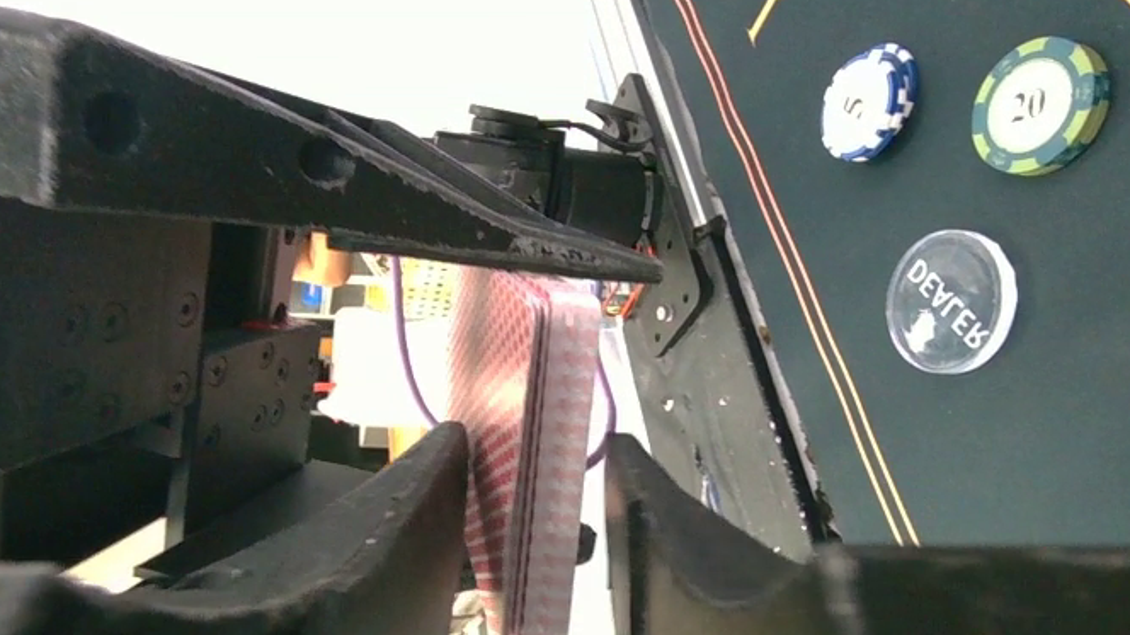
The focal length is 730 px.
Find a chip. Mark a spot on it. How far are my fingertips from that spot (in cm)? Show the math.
Where the fingertips would meet: pixel (533, 440), depth ≈ 14.9 cm
Chip: pixel (1044, 99), depth ≈ 21.8 cm
Forward = object depth - fingertip depth = 21.8 - 14.9 = 6.9 cm
Right of the fingertips ≈ 15.1 cm
Down from the fingertips ≈ -9.4 cm
Straight-line distance = sqrt(forward^2 + right^2 + down^2) = sqrt(6.9^2 + 15.1^2 + (-9.4)^2) = 19.1 cm
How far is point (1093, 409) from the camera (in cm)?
20.8
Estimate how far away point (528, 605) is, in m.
0.123
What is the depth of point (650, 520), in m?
0.092
